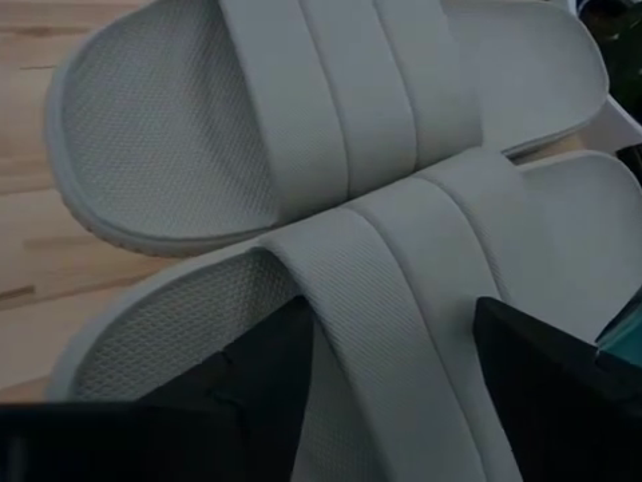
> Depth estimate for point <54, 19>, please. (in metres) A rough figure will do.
Roughly 0.32 meters.
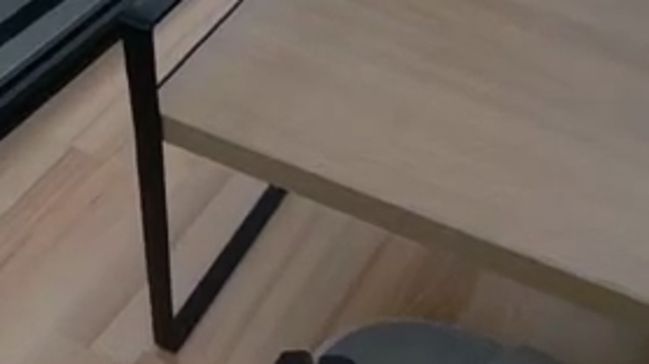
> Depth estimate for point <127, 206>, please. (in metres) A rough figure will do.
Roughly 0.41 meters.
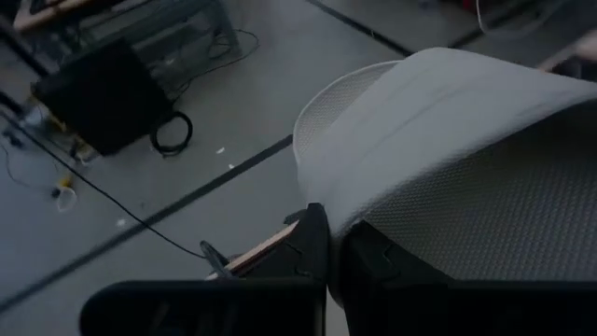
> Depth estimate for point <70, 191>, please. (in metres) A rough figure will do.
Roughly 2.12 meters.
